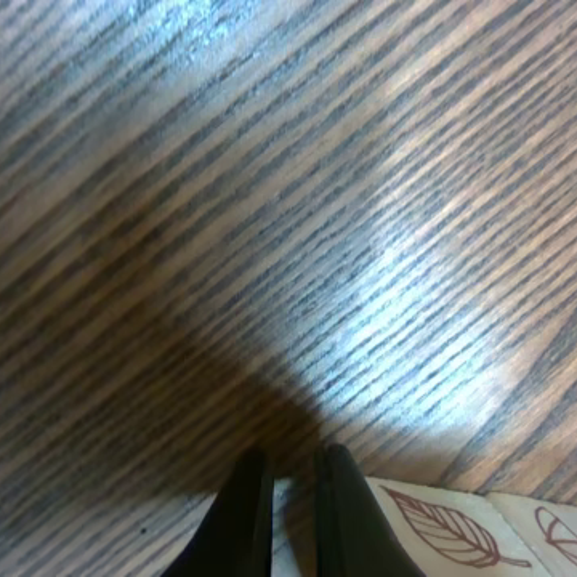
Looking down from my wrist, is the small wooden block at <455, 536> off to my left? (yes/no) No.
Up-down offset from the TCP line to the small wooden block at <455, 536>, per the wrist camera in cm? 0.7 down
